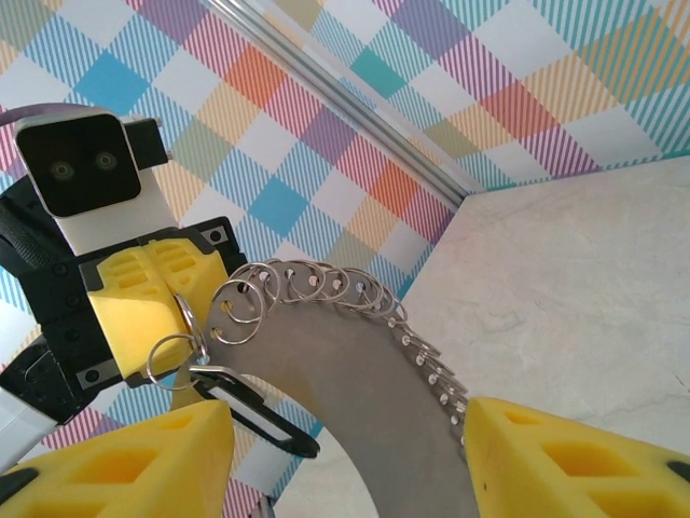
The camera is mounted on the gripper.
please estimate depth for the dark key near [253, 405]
Somewhere near 0.143 metres.
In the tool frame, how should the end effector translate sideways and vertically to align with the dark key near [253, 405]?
The gripper should go 0.031 metres left and 0.035 metres down.
